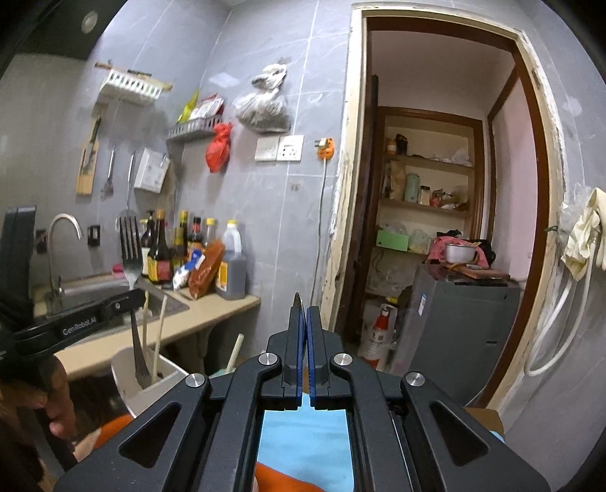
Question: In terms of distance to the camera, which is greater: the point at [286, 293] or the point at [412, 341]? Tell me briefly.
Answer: Probably the point at [412, 341].

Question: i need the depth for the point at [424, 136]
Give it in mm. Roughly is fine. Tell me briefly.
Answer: Roughly 1625 mm.

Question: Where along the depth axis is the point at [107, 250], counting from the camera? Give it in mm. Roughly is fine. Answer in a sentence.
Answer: The camera is 672 mm from the point at [107, 250].

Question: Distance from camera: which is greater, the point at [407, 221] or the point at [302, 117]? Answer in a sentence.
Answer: The point at [407, 221] sits farther back.

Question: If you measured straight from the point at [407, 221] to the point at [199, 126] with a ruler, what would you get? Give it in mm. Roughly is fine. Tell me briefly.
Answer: 1654 mm

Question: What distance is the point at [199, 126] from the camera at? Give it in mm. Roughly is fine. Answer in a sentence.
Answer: It's about 710 mm away.

